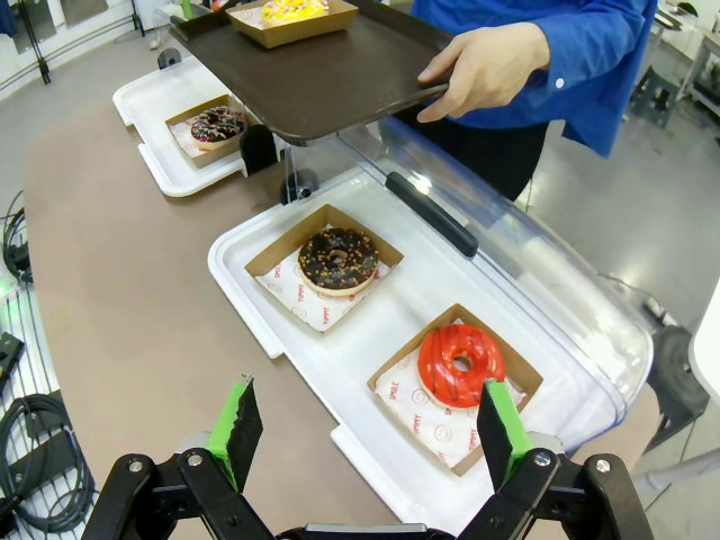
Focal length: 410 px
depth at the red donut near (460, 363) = 41.3 centimeters
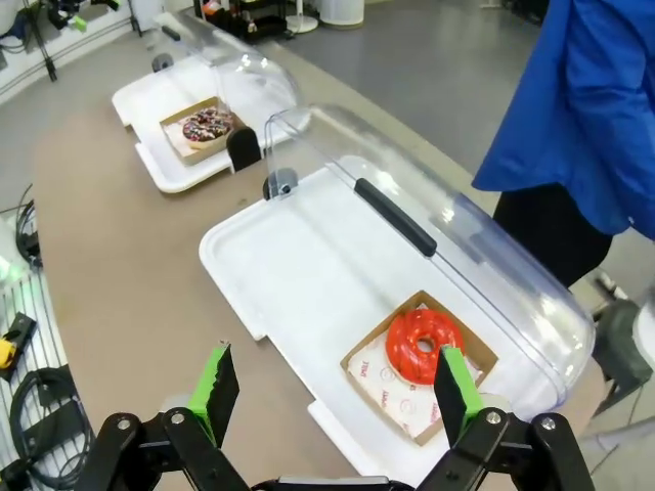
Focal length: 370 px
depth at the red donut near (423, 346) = 41.6 centimeters
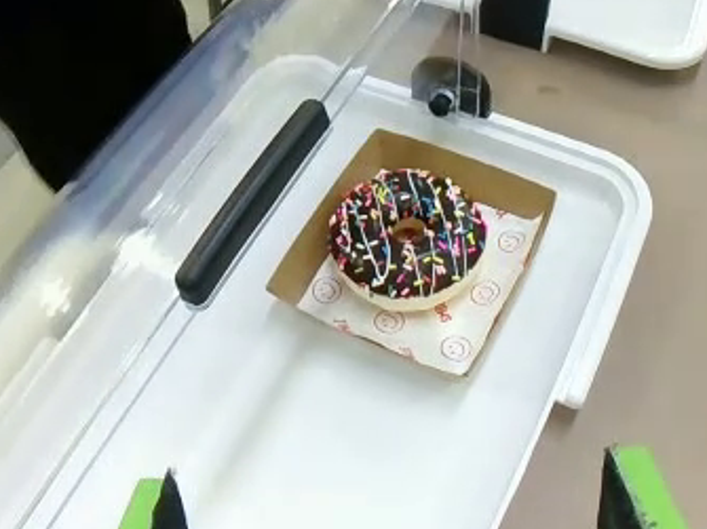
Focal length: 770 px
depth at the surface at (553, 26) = 55.8 centimeters
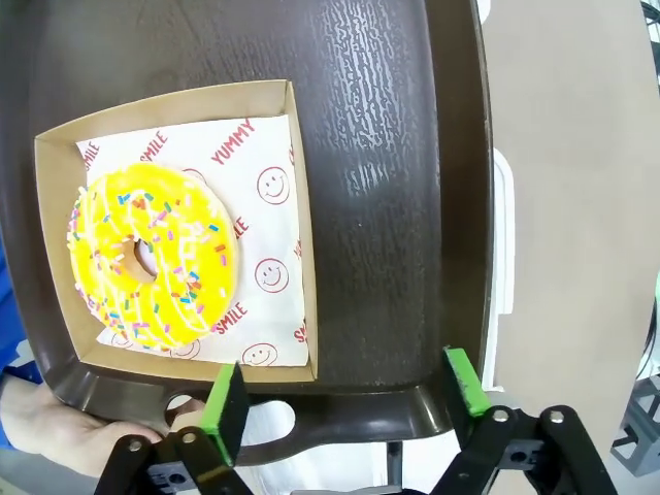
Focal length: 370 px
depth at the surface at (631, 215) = 34.7 centimeters
